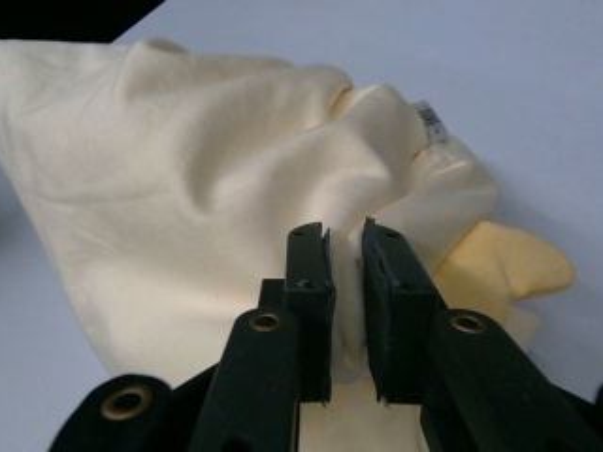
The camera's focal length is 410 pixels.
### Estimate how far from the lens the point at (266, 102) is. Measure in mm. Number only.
147

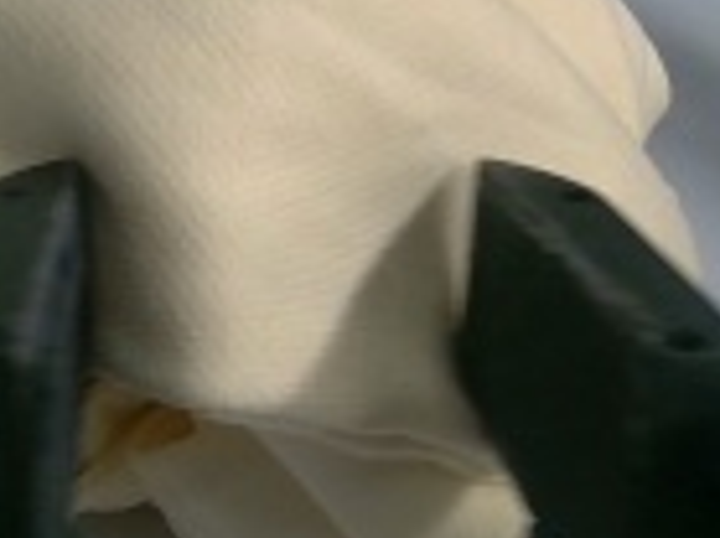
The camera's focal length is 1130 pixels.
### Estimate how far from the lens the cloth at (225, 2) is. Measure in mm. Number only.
98

